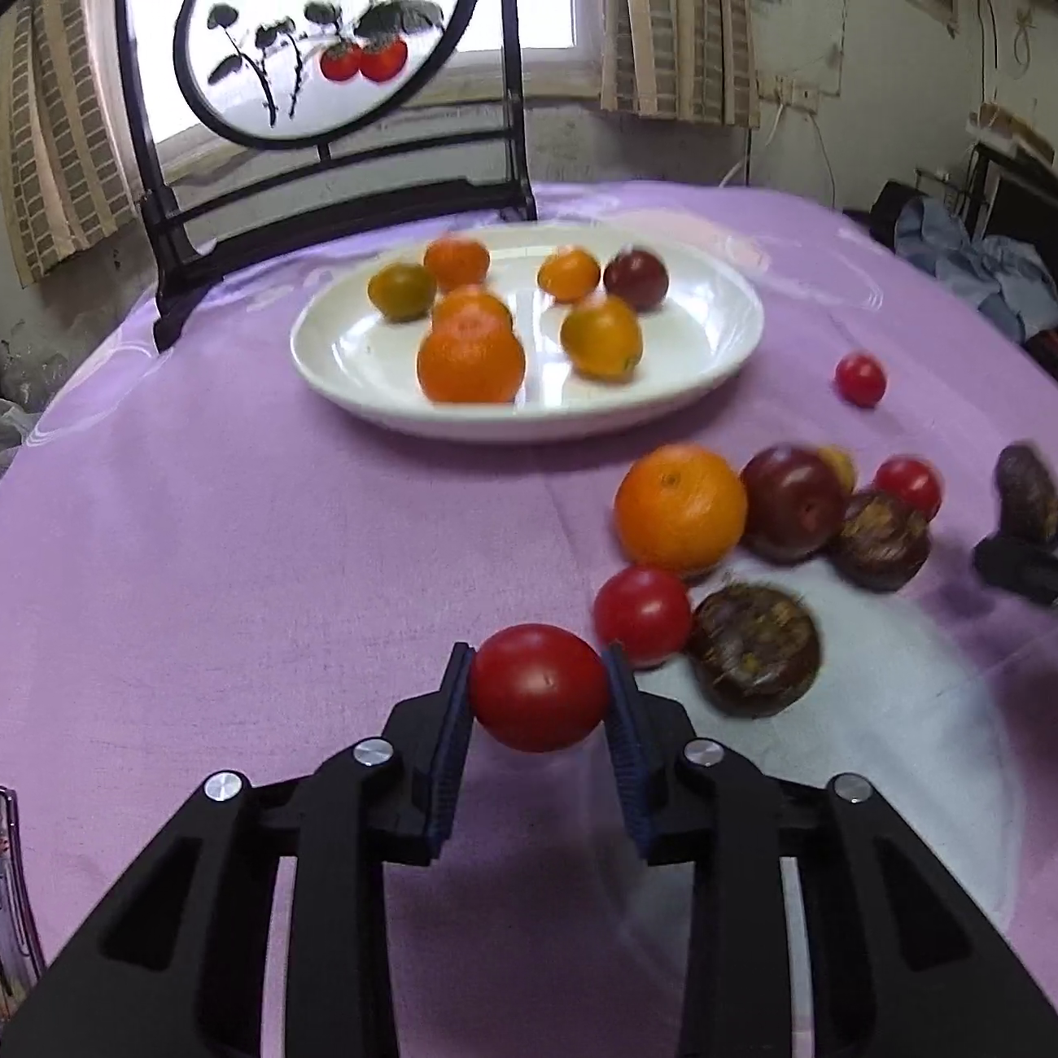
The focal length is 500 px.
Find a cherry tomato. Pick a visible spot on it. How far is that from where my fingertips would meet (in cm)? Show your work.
Where the fingertips would meet: at (535, 667), depth: about 13.1 cm
Cherry tomato: at (540, 686), depth: about 9.9 cm
Forward = object depth - fingertip depth = 9.9 - 13.1 = -3.2 cm
Right of the fingertips: about 0.1 cm
Down from the fingertips: about -0.4 cm
Straight-line distance = sqrt(forward^2 + right^2 + down^2) = sqrt((-3.2)^2 + 0.1^2 + (-0.4)^2) = 3.2 cm
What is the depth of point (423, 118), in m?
0.717
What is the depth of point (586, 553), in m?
0.171
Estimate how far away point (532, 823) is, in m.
0.117
